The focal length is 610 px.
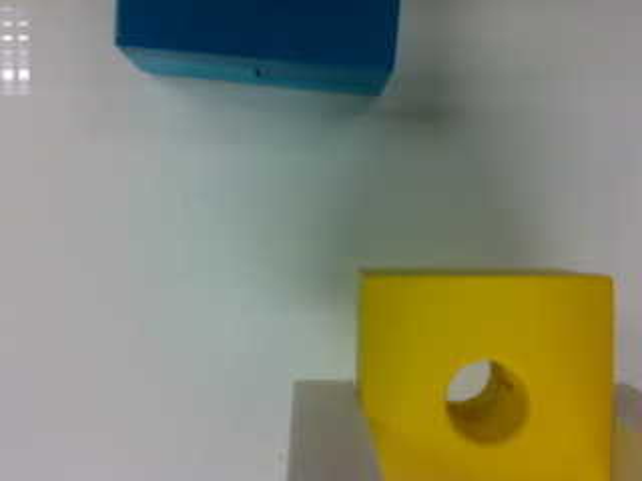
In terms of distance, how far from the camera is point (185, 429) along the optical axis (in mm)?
178

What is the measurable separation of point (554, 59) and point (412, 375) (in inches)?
4.53

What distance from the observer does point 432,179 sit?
0.589 feet

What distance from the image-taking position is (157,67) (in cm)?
16.7

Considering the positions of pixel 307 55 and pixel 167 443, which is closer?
pixel 307 55

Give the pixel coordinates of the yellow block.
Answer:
[486,371]

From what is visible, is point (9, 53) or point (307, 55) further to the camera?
point (9, 53)

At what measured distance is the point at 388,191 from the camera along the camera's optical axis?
0.179m

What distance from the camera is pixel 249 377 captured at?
0.178 m

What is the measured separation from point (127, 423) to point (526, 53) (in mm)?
157

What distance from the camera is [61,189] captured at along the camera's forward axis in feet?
0.577

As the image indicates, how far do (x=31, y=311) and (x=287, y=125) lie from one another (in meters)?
0.090

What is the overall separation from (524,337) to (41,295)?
132 mm

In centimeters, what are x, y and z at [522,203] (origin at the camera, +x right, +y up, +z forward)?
(5.8, 1.1, 18.0)

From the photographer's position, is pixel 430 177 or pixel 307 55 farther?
pixel 430 177

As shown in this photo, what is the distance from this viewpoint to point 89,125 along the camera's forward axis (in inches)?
6.94

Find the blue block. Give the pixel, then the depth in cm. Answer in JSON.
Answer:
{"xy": [257, 41], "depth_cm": 14.8}

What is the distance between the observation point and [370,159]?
179 millimetres

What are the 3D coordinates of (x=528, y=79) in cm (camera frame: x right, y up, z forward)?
(6.0, 4.7, 18.1)
